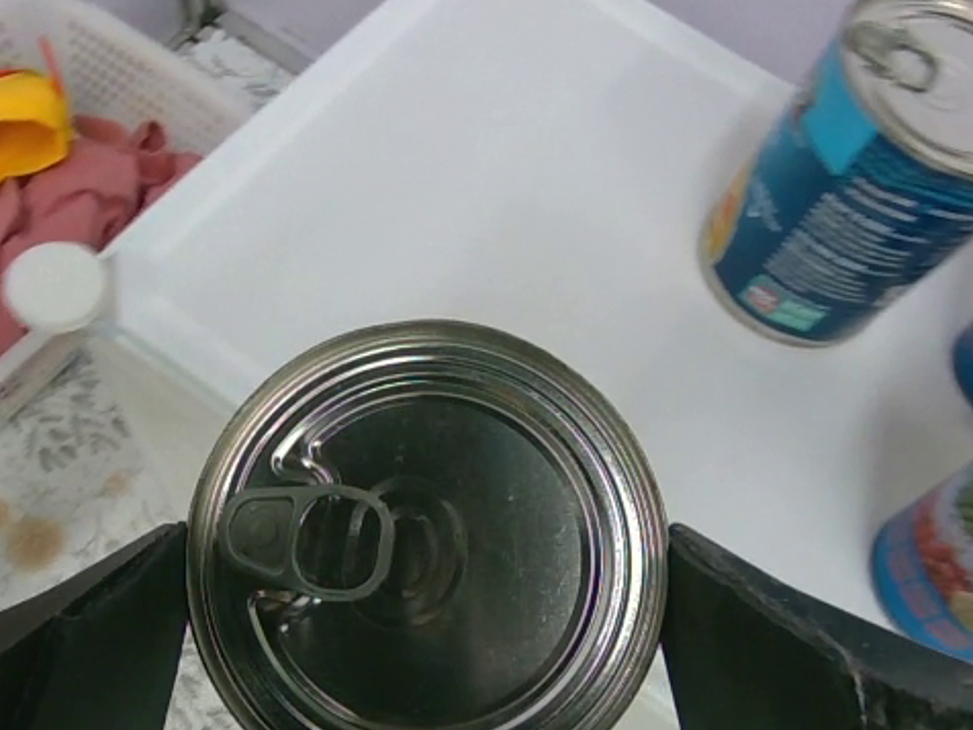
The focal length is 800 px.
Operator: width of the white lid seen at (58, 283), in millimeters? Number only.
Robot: 37
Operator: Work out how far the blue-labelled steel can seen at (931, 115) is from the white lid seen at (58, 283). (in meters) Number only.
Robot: 0.302
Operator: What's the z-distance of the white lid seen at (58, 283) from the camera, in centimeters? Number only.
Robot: 29.0
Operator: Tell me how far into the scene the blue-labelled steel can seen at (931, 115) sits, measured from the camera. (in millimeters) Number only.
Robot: 254
